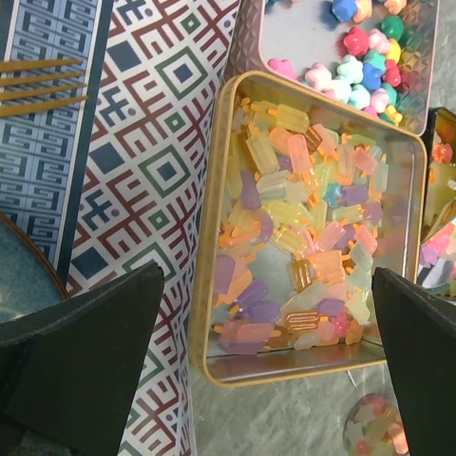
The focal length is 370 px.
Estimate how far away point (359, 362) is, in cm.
27.5
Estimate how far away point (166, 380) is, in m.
0.239
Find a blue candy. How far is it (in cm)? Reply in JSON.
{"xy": [372, 73], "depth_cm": 31.5}
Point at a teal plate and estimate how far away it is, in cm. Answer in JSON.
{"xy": [20, 284], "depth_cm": 17.8}
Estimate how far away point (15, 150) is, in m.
0.191
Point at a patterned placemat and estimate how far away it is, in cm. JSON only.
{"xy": [100, 178], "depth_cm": 21.5}
